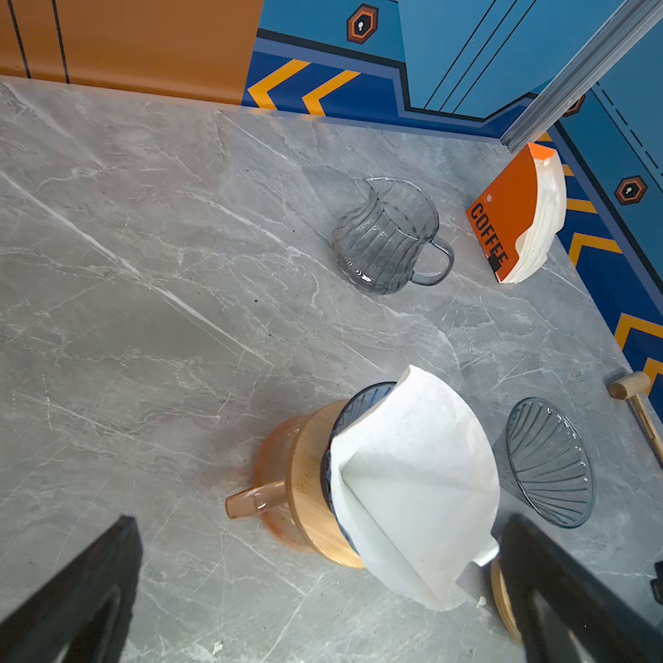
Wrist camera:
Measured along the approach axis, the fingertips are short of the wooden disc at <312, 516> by 0.094 meters.
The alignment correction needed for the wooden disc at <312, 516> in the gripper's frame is 0.005 meters to the left and 0.114 meters down.
